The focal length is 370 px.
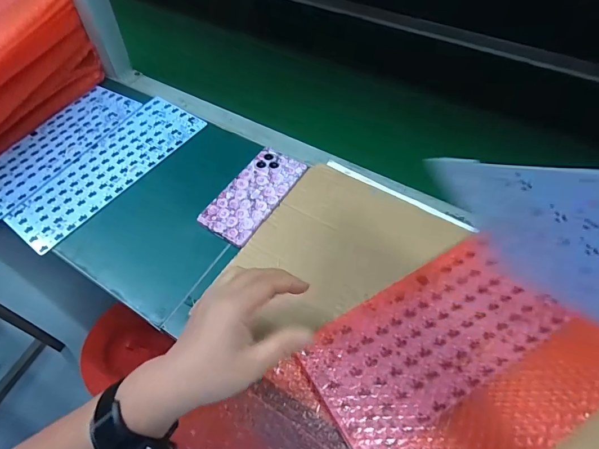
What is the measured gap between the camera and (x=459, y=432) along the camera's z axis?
0.342 meters

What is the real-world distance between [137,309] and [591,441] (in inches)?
17.71

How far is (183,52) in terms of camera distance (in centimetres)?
77.7

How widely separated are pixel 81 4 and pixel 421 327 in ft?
2.230

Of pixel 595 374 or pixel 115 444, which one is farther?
pixel 595 374

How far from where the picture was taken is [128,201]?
502 millimetres

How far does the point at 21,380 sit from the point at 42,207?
2.562 ft

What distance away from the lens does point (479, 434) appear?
342 millimetres

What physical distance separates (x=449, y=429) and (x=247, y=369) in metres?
0.192

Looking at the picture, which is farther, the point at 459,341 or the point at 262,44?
the point at 262,44

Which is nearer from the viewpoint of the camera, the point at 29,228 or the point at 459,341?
the point at 459,341

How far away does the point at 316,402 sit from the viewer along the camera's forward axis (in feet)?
1.171

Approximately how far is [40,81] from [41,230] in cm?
24.9

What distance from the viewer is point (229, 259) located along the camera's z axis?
45.1cm

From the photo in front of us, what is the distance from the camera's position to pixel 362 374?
14.34 inches

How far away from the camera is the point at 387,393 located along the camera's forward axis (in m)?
0.356

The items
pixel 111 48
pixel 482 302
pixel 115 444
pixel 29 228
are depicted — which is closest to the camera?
pixel 115 444

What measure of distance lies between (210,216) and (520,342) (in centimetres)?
36.9

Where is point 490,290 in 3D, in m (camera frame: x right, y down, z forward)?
(0.207, 0.073, 0.428)

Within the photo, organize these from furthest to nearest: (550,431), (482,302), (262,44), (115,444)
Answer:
(262,44) > (482,302) > (550,431) > (115,444)

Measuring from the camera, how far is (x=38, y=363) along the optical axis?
98.3 cm

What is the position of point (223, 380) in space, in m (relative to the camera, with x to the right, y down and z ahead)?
(-0.061, 0.125, 0.289)

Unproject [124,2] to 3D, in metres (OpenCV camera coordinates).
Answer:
(-0.328, -0.415, 0.653)
